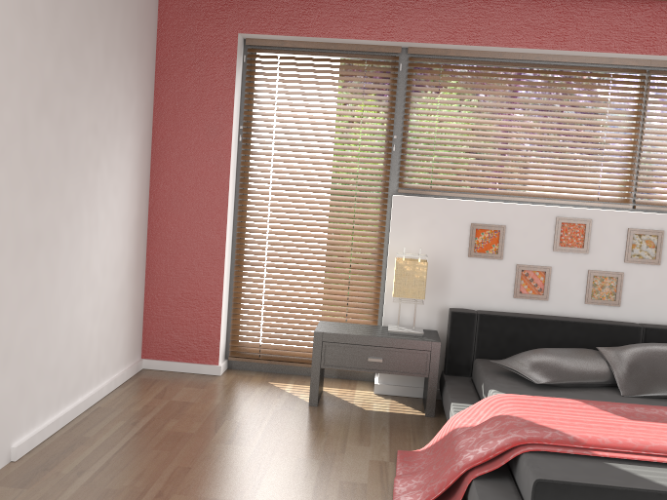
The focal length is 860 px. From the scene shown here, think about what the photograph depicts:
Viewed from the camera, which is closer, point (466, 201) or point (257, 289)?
point (466, 201)

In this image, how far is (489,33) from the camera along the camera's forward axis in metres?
5.14

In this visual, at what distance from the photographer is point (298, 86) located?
5.42 m

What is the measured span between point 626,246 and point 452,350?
117 cm

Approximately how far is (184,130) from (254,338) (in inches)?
54.7

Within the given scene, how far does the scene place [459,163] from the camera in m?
5.44

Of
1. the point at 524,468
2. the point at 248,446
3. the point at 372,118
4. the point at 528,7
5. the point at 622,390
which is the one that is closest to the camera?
the point at 524,468

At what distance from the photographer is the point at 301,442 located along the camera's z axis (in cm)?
412

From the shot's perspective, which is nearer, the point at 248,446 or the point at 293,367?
the point at 248,446

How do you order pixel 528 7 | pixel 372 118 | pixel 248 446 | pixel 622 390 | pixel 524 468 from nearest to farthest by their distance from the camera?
1. pixel 524 468
2. pixel 248 446
3. pixel 622 390
4. pixel 528 7
5. pixel 372 118

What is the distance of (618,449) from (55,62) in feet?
9.13

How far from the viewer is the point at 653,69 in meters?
5.30

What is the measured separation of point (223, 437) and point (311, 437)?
17.1 inches

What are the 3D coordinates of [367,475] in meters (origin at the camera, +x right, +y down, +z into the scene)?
(0.15, 0.98, 3.72)

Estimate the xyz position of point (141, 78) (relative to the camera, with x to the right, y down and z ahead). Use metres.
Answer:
(-1.11, -0.99, 5.02)

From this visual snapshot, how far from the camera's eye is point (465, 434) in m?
3.59

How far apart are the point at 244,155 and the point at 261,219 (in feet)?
1.38

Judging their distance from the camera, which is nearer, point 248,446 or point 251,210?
point 248,446

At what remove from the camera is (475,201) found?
5.11 m

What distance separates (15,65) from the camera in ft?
10.9

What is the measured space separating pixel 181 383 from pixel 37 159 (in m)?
1.93

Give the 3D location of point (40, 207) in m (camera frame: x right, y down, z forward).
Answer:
(-1.26, -0.18, 3.67)

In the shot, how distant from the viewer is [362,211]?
5.43 m
